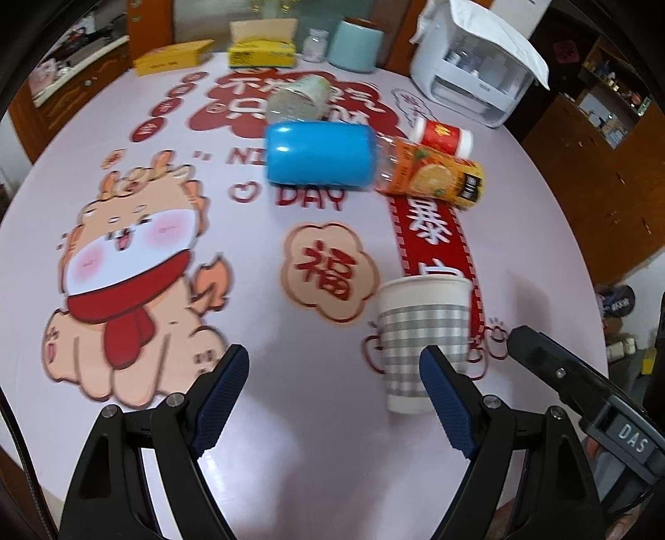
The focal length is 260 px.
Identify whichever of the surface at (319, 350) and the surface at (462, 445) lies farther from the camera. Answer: The surface at (319, 350)
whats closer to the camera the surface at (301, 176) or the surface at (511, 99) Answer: The surface at (301, 176)
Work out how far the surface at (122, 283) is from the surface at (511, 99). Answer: 0.787m
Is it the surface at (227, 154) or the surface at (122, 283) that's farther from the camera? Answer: The surface at (227, 154)
